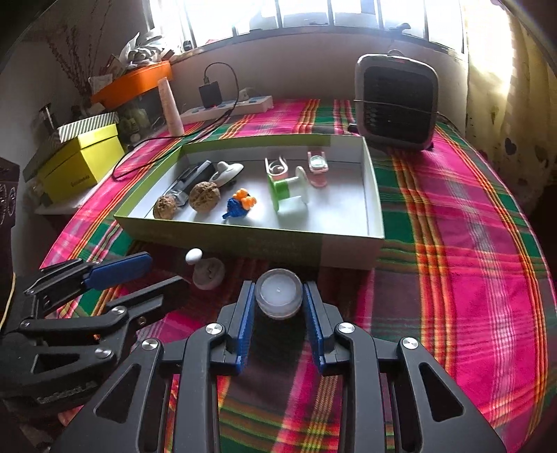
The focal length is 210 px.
Query: Tell me the distance from the viewpoint to the pale knob-topped stopper at 205,270. I need it in cm. Number only.
Result: 14.0
Query: How far would I have to move to get from the pale knob-topped stopper at 205,270 to the tray at 243,240 in a straight line in cm? Number only.
Result: 3.4
Query: Tell me whether the tray at 243,240 is closer to the camera than the small round translucent jar at 278,298. True or false?
Result: false
Query: Could you estimate how far the point at 232,96 is from the camera in cm? Number only.
Result: 54.6
